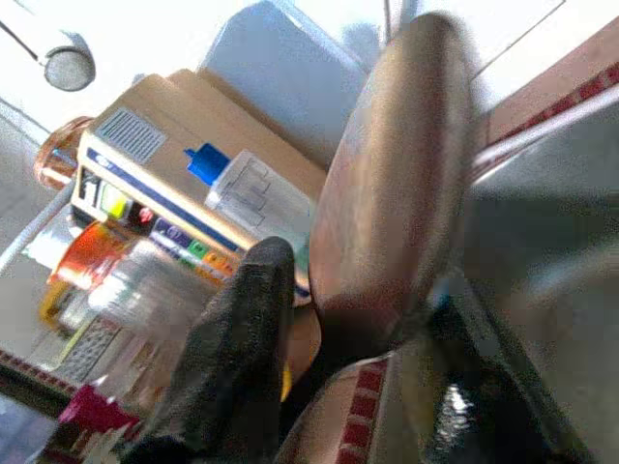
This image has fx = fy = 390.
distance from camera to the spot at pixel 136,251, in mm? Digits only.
417
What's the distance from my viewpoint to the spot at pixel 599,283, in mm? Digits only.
349
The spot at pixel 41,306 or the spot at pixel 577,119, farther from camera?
spot at pixel 41,306
